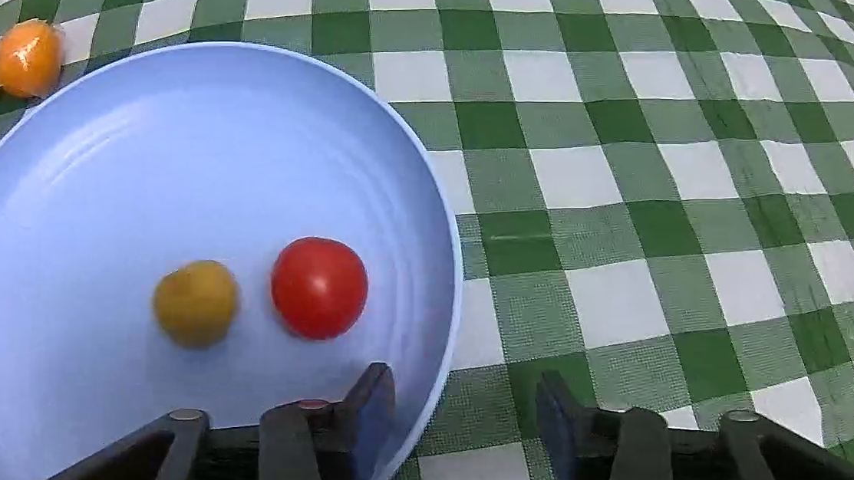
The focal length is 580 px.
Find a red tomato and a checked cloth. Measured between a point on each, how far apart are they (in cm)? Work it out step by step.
Red tomato: at (317, 274), depth ≈ 16.5 cm
Checked cloth: at (704, 63), depth ≈ 27.8 cm
Difference across the image ≈ 20.2 cm
Depth difference = 27.8 - 16.5 = 11.3 cm
Straight-line distance = √(difference across the image² + depth difference²) = √(20.2² + 11.3²) = 23.1 cm
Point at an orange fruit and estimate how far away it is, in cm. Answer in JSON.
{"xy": [27, 63], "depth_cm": 20.8}
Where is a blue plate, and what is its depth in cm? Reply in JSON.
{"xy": [223, 152], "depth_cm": 19.4}
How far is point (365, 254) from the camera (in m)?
0.196
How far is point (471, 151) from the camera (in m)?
0.236
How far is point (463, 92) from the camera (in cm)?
25.0
